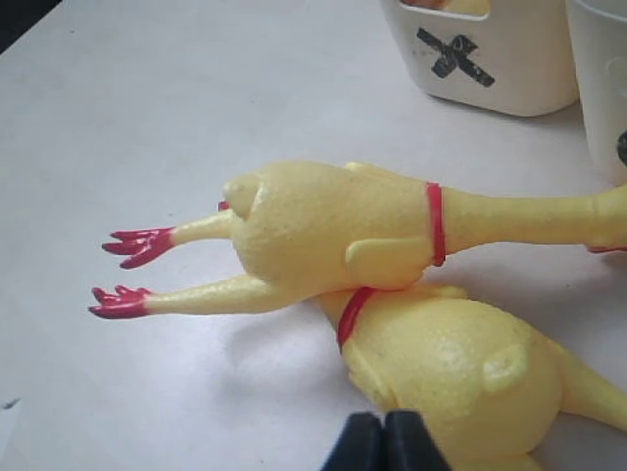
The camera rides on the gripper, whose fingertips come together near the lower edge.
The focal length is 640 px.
Operator: Current distance from fingertips to the rubber chicken @ (439, 353) in cm? Number only.
Robot: 19.7
